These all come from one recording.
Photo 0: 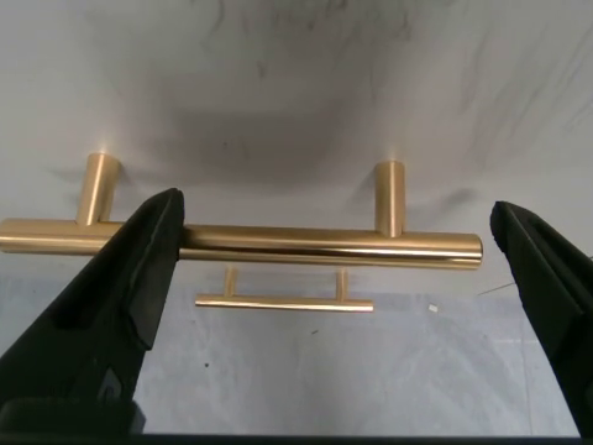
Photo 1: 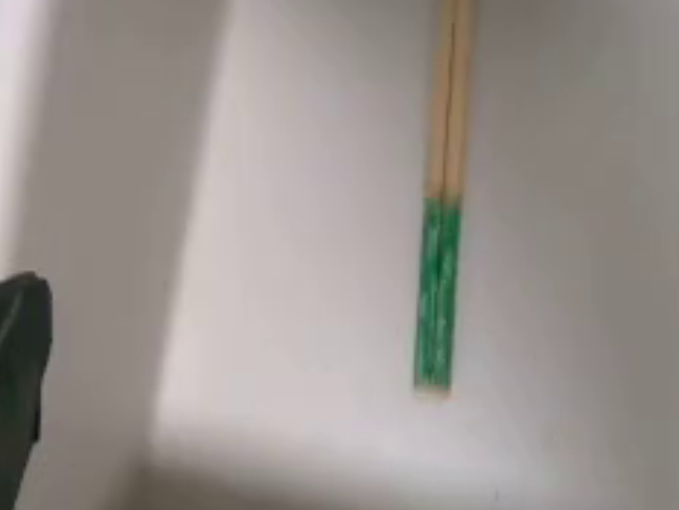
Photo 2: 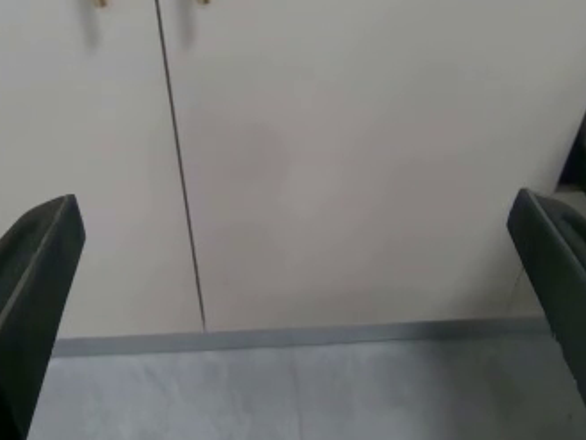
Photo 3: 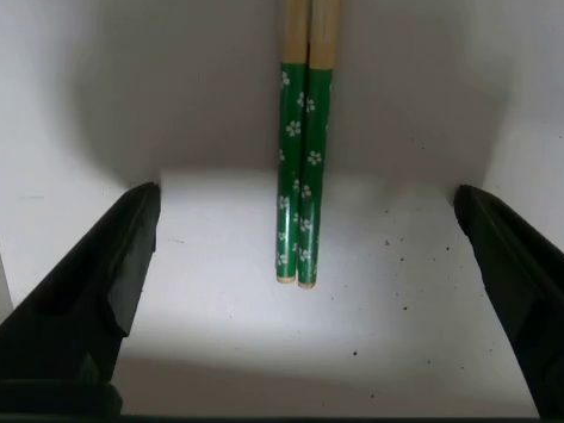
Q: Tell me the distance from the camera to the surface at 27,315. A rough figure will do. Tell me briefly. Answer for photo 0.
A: I'd say 0.55 meters.
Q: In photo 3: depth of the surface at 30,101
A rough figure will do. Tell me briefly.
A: Close to 0.11 meters.
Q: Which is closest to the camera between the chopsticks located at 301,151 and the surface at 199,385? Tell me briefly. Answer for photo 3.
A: the chopsticks located at 301,151
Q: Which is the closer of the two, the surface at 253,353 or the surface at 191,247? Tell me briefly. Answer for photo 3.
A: The surface at 191,247 is nearer.
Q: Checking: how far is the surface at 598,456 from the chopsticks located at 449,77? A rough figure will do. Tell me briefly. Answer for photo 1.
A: Somewhere around 0.15 meters.
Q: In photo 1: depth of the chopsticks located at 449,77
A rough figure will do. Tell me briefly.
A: Roughly 0.36 meters.
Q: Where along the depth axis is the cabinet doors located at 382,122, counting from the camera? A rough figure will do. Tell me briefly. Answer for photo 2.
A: That's 0.58 meters.
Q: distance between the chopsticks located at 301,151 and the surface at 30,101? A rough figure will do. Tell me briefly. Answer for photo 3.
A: It comes to 0.08 meters.
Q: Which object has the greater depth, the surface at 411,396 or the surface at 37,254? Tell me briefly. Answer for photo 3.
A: The surface at 411,396.
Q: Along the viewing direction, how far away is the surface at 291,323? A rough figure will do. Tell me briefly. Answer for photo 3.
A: It's about 0.16 meters away.
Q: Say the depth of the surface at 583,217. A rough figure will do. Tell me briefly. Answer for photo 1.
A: 0.35 meters, roughly.
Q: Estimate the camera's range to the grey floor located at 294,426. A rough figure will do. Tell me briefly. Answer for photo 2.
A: It's about 0.78 meters away.
